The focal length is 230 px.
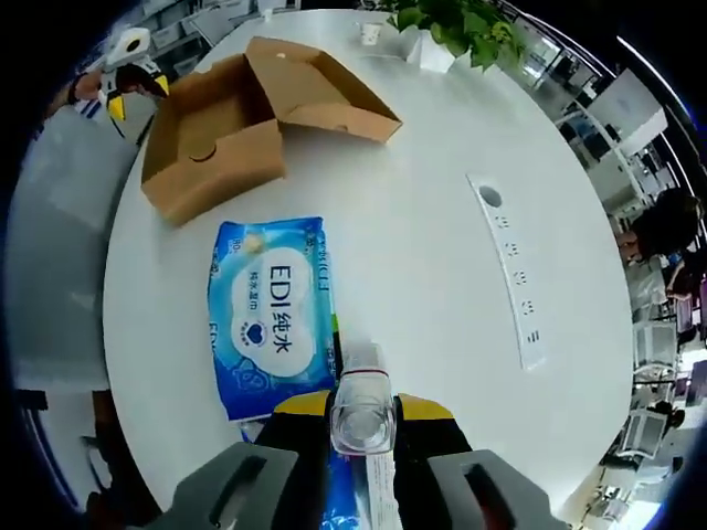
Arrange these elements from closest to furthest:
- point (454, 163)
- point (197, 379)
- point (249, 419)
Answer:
1. point (249, 419)
2. point (197, 379)
3. point (454, 163)

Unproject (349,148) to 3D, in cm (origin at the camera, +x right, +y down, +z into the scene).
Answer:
(-1.8, -18.4, 27.6)

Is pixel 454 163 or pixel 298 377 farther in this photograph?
pixel 454 163

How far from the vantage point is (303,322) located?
186mm

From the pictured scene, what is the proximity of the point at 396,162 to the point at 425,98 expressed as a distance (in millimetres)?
228

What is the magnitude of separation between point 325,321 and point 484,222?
0.809ft

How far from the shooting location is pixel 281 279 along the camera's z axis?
0.626 ft

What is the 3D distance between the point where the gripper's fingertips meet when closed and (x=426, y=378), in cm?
11.8

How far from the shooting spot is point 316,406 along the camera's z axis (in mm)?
87

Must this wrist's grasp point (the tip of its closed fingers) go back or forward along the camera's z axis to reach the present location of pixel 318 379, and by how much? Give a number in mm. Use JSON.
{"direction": "forward", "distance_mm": 49}

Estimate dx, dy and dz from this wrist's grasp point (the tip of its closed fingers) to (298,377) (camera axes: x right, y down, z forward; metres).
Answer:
(-0.063, 0.020, 0.047)

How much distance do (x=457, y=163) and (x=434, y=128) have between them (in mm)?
84

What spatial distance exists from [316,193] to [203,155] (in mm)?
137

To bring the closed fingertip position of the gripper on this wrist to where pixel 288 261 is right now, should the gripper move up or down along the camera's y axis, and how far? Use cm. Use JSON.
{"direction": "up", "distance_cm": 7.6}

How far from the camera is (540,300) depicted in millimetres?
270

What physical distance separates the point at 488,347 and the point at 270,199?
0.31m

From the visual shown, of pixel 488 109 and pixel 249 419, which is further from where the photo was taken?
pixel 488 109

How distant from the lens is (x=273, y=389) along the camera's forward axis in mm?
168

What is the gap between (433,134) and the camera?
311 millimetres

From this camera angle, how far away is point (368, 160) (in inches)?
10.83

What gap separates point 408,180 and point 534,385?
333mm

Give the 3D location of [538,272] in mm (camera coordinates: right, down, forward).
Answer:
(266, -19, 281)

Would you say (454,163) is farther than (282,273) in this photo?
Yes

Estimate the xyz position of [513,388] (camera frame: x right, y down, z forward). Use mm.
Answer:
(194, 134, 234)

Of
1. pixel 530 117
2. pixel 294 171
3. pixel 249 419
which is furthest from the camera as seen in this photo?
pixel 530 117

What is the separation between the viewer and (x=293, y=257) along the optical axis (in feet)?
0.65

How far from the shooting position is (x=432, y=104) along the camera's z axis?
339mm
